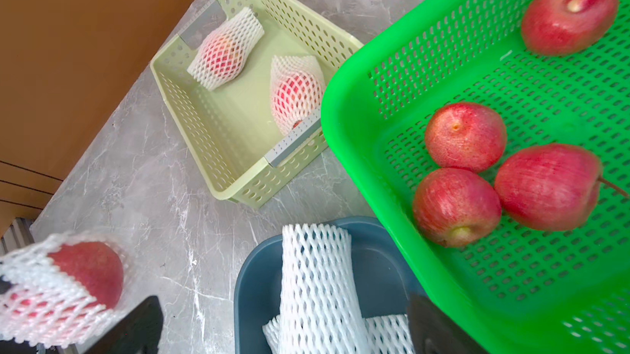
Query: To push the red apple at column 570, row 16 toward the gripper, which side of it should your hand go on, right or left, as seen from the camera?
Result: Right.
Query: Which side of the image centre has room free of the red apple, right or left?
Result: Left.
